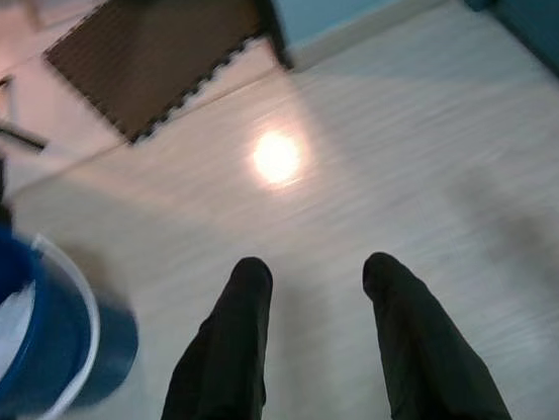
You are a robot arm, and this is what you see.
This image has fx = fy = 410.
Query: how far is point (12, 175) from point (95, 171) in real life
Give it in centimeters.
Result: The Euclidean distance from point (95, 171) to point (12, 175) measures 26.8 centimetres.
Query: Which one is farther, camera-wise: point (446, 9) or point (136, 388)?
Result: For point (446, 9) versus point (136, 388), the deeper object is point (446, 9).
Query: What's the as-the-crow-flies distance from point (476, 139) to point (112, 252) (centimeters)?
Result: distance from point (476, 139) to point (112, 252) is roughly 79.8 centimetres
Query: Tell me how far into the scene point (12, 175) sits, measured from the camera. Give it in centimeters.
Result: Point (12, 175) sits 110.5 centimetres from the camera.
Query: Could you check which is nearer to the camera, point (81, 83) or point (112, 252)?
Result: Checking point (81, 83) against point (112, 252), the one with less depth is point (112, 252).
